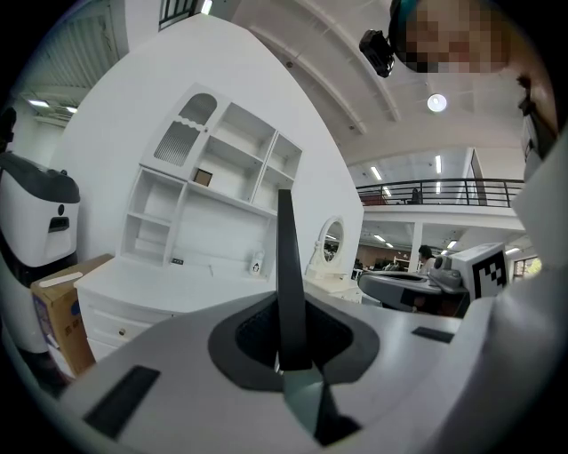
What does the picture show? A fisheye view of a bright indoor space with white furniture against a white wall, robot-like machines at the sides, and a grey device with an upright dark piece in front.
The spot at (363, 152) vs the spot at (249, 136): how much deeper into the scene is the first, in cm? 335.5 cm
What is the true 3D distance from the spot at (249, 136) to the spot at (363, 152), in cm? 521.0 cm
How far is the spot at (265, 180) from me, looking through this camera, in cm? 114.8 cm
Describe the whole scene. A white desk with drawers and a shelved hutch stands against a white wall, with an oval mirror to its right. A grey device with a thin dark upright piece fills the foreground, and a person with a blurred face is at the upper right. Behind, the large room has a railed upper level and ceiling lights.
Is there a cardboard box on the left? Yes, a brown cardboard box stands on the left beside the white desk.
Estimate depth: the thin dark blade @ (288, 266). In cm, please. 10.0 cm
